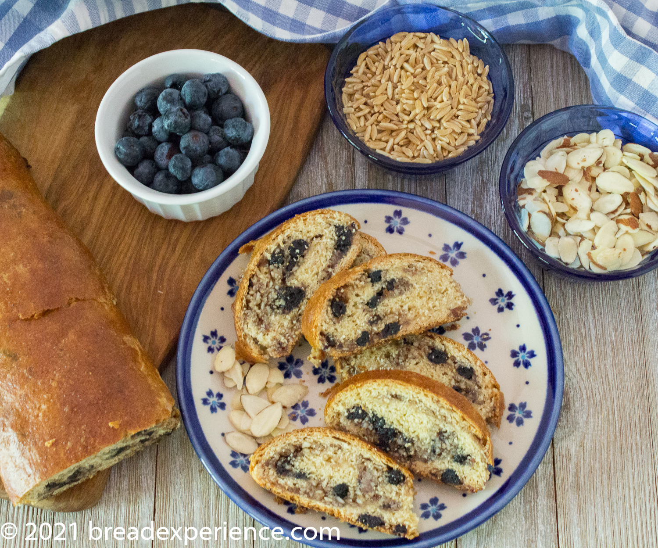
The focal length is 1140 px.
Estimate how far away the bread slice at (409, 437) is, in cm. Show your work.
Endpoints: (328, 390), (489, 471)
Physical span: about 9.6 cm
Span in pixels = sqrt((489 - 328)^2 + (471 - 390)^2) = 180 px
Depth = focal length * physical span / span in pixels = 1140 * 9.6 / 180 = 60.8 cm
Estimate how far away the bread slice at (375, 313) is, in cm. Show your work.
Endpoints: (302, 333), (458, 284)
Physical span: about 8.9 cm
Span in pixels = sqrt((458 - 302)^2 + (333 - 284)^2) = 164 px
Depth = focal length * physical span / span in pixels = 1140 * 8.9 / 164 = 61.9 cm
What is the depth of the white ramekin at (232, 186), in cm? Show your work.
Endpoints: (95, 135), (269, 135)
Physical span: about 9.6 cm
Span in pixels = 269 - 95 = 174 px
Depth = focal length * physical span / span in pixels = 1140 * 9.6 / 174 = 62.9 cm
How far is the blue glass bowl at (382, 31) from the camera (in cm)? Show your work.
Endpoints: (324, 88), (513, 88)
Physical span: about 11.1 cm
Span in pixels = 513 - 324 = 189 px
Depth = focal length * physical span / span in pixels = 1140 * 11.1 / 189 = 67.0 cm
